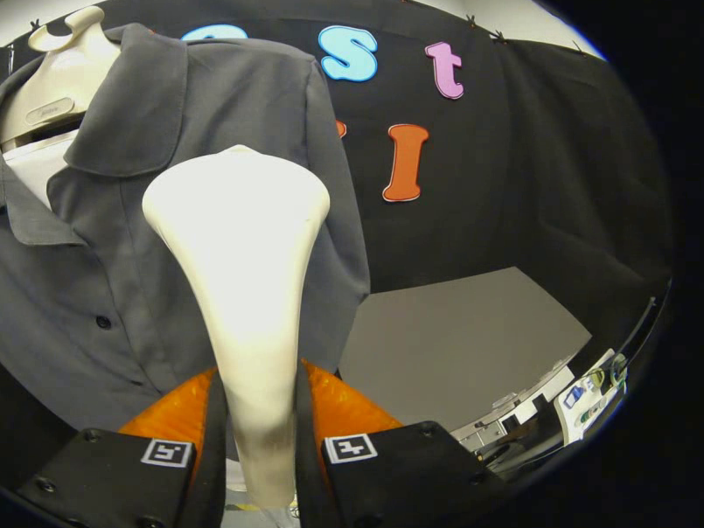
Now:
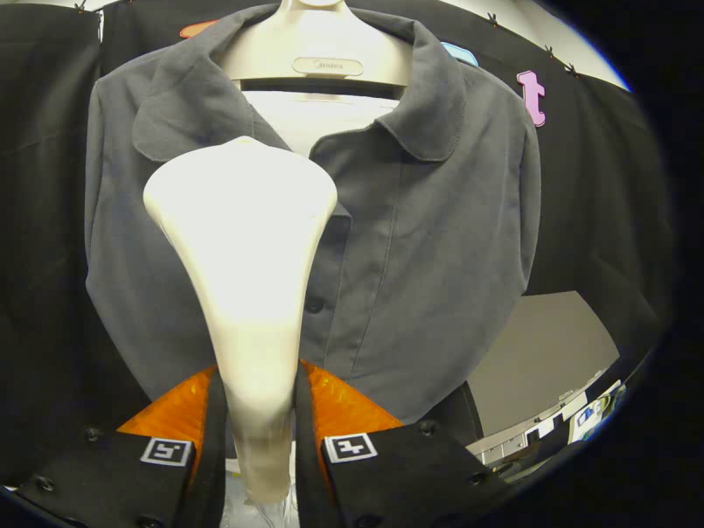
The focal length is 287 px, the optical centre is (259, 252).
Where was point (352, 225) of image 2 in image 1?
[97, 251]
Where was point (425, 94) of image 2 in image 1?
[101, 111]
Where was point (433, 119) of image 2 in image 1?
[122, 132]
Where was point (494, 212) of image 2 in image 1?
hidden
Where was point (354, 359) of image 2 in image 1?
[170, 372]
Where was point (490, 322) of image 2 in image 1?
[323, 331]
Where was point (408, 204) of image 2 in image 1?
[139, 222]
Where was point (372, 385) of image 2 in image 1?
hidden
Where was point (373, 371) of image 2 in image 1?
hidden
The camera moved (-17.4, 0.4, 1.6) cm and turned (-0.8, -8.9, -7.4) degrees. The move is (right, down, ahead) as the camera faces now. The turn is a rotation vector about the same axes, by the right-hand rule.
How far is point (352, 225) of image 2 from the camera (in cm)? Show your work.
Match in image 1: (97, 251)
Lens distortion: too large to triangulate
Estimated depth ≈ 21.7 cm
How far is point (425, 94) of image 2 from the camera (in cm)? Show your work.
Match in image 1: (101, 111)
Lens distortion: too large to triangulate
Estimated depth ≈ 14.3 cm
